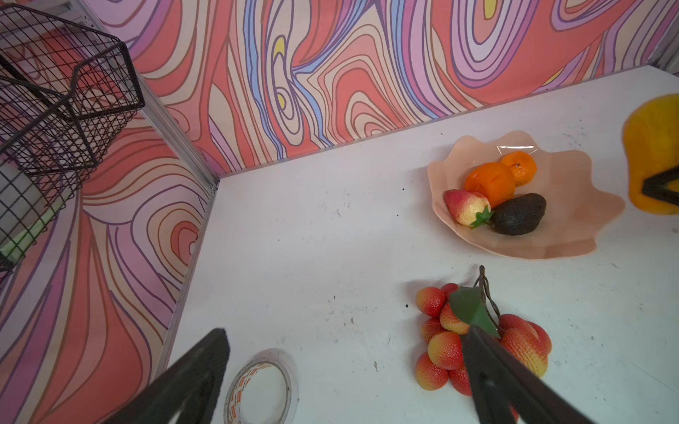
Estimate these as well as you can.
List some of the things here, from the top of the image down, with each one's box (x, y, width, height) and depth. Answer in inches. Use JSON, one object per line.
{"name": "pink scalloped bowl", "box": [428, 131, 197, 128], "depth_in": 14.1}
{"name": "orange fruit", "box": [500, 151, 37, 36], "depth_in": 15.7}
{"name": "orange fruit", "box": [464, 163, 52, 45], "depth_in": 14.7}
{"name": "red strawberry", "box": [443, 189, 49, 39], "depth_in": 14.1}
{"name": "dark avocado", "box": [488, 193, 58, 42], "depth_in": 13.9}
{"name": "red lychee bunch", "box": [415, 283, 137, 113], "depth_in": 10.4}
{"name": "red strawberry", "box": [416, 287, 30, 30], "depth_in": 12.2}
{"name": "red strawberry", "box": [439, 303, 31, 32], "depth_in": 11.2}
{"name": "red strawberry", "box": [420, 317, 25, 27], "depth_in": 12.0}
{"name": "red strawberry", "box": [428, 331, 35, 39], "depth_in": 10.5}
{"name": "clear tape roll", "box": [224, 349, 74, 75], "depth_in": 12.9}
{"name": "red strawberry", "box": [415, 353, 33, 37], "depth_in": 10.9}

